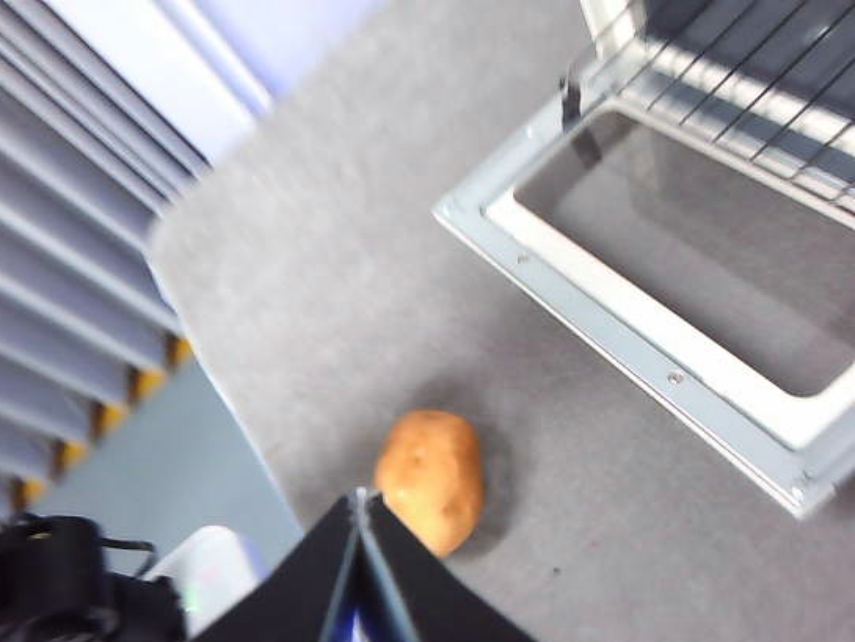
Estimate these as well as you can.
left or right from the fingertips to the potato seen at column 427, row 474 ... Right
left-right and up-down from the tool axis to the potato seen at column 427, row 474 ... Right: 0.04 meters; down: 0.12 meters
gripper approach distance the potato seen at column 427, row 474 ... 0.23 meters
